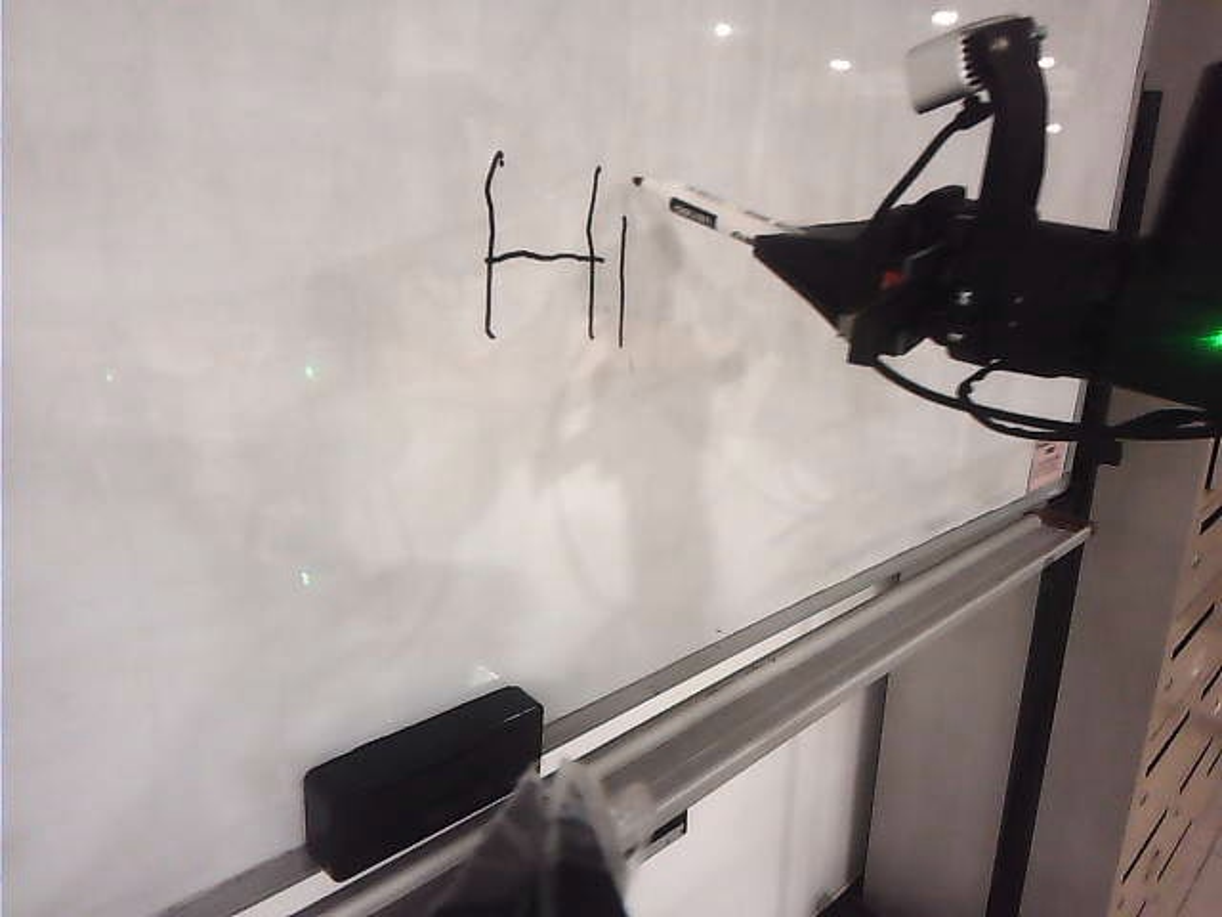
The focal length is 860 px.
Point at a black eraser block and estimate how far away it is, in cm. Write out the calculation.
Position in the image: (388, 793)
Endpoints: (306, 834), (540, 717)
Apparent size = √((540 − 306)² + (834 − 717)²) = 262 px
Actual size ≈ 12.8 cm
Distance from the camera = focal length × actual size ÷ apparent size = 860 × 12.8 ÷ 262 = 42.0 cm
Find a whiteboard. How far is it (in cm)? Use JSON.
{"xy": [308, 507], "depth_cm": 37.6}
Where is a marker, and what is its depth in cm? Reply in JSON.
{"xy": [690, 201], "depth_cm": 43.9}
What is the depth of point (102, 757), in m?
0.342
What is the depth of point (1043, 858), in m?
1.307
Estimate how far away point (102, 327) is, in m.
0.303
